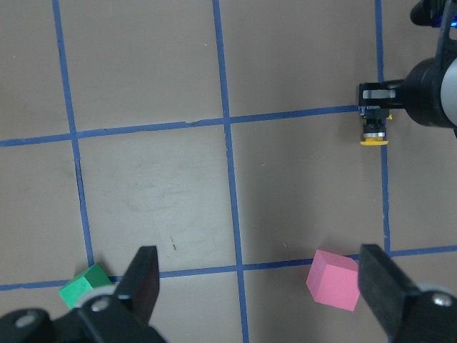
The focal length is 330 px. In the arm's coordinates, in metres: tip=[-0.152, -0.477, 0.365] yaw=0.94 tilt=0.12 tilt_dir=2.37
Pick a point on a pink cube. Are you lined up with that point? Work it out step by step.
Pink cube: pixel (332, 278)
Where the gripper would land: (243, 174)
Gap right in the picture ~ 0.121 m
Gap up in the picture ~ -0.142 m
Picture right, in the arm's axes = (cos(yaw), sin(yaw)) = (cos(0.94), sin(0.94)) = (0.590, 0.808)
Picture up, in the arm's axes = (-sin(yaw), cos(yaw)) = (-0.808, 0.590)
Move = gap right * picture right + gap up * picture up = 0.121 * (0.590, 0.808) + (-0.142) * (-0.808, 0.590) = (0.186, 0.014) m
Goal = tip + move = (-0.152, -0.477) + (0.186, 0.014) = (0.034, -0.463) m
Length of the move = sqrt(0.186**2 + 0.014**2) = 0.187 m
Lined up (within 0.02 m)? 0.187 >= 0.02, so no
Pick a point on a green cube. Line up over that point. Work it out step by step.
Green cube: pixel (93, 278)
Where the gripper would land: (243, 174)
Gap right in the picture ~ -0.231 m
Gap up in the picture ~ -0.151 m
Picture right, in the arm's axes = (cos(yaw), sin(yaw)) = (cos(0.94), sin(0.94)) = (0.590, 0.808)
Picture up, in the arm's axes = (-sin(yaw), cos(yaw)) = (-0.808, 0.590)
Move = gap right * picture right + gap up * picture up = -0.231 * (0.590, 0.808) + (-0.151) * (-0.808, 0.590) = (-0.014, -0.276) m
Goal = tip + move = (-0.152, -0.477) + (-0.014, -0.276) = (-0.166, -0.753) m
Length of the move = sqrt((-0.014)**2 + (-0.276)**2) = 0.276 m
Already lined up (within 0.02 m)? 0.276 >= 0.02, so no
